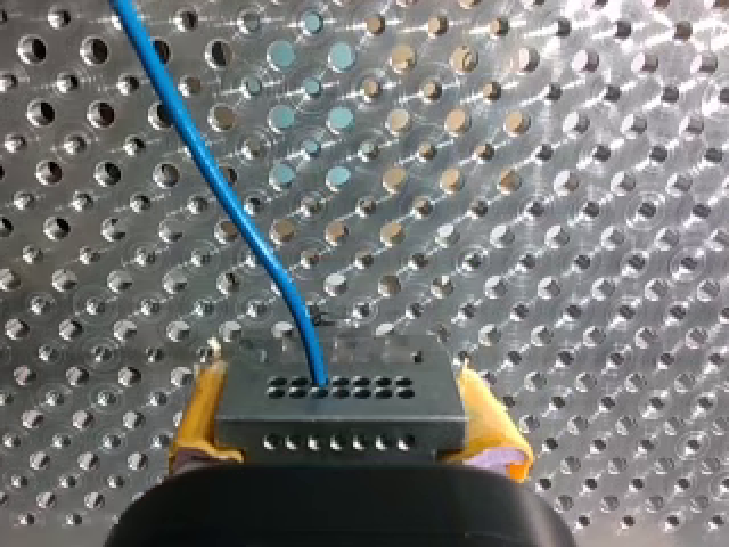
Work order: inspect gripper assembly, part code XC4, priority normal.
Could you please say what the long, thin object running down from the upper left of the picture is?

It is a blue cable or cord.

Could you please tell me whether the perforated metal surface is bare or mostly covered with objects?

Mostly bare

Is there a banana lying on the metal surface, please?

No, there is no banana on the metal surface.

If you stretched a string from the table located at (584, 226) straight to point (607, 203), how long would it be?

0.011 metres

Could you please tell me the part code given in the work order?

The part code given in the work order is XC4.

